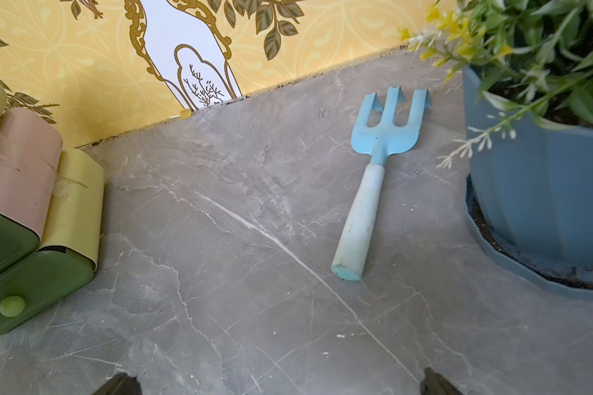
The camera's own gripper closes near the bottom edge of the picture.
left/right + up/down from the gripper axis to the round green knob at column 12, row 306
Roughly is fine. 0.32 m left / 0.16 m down
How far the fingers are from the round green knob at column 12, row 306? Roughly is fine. Around 0.42 m
